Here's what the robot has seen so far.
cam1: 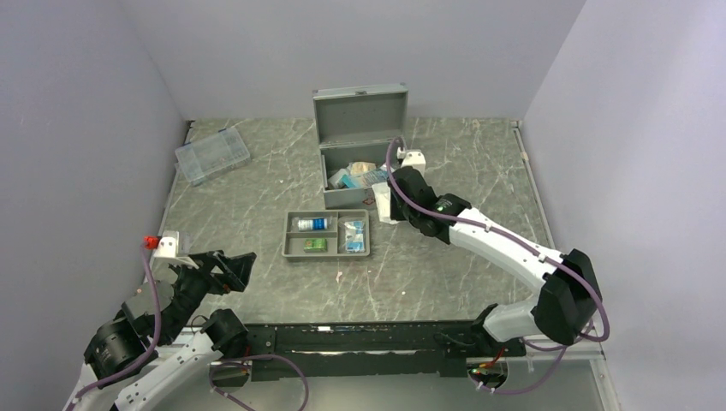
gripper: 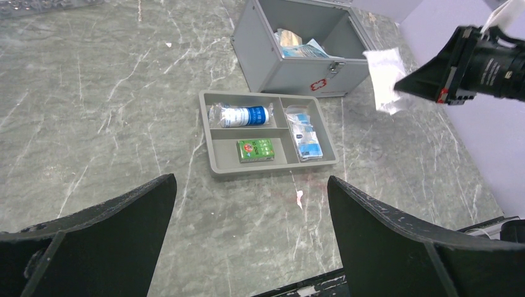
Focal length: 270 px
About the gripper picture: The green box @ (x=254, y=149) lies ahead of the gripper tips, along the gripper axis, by 19.3 cm.
